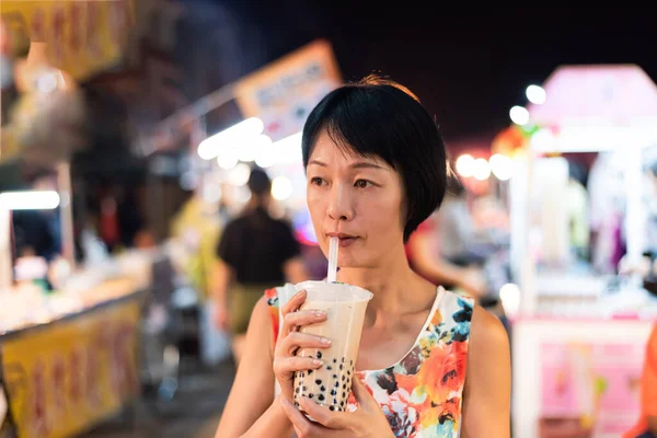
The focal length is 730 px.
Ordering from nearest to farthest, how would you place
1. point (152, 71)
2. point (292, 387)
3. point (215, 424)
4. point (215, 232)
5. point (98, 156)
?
point (292, 387) → point (215, 424) → point (215, 232) → point (152, 71) → point (98, 156)

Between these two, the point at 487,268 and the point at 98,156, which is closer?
the point at 487,268

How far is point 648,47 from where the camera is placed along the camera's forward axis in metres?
5.29

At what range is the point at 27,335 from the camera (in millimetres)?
4344

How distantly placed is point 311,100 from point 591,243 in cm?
247

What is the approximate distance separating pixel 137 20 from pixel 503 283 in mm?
4359

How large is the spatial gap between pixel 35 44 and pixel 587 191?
155 inches

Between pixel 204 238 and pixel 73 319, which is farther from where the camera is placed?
pixel 204 238

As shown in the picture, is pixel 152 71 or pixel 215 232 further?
pixel 152 71

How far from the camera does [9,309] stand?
4391 mm

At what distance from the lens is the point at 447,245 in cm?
637

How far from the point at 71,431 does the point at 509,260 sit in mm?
5574

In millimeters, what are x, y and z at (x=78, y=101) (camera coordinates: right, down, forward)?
(-1856, -873, 5449)

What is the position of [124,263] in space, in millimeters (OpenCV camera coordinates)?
(-2052, 446, 7383)

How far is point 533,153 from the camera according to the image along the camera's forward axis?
4.67 meters

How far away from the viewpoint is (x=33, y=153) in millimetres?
4973

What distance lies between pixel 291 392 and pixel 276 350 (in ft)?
0.23

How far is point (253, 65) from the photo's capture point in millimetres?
8398

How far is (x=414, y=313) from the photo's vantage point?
150cm

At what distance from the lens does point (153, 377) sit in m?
6.92

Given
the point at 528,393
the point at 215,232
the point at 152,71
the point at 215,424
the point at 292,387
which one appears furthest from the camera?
the point at 152,71

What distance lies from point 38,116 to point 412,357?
4.19 m

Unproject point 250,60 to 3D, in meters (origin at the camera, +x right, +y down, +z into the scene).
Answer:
(-0.89, -1.81, 8.39)
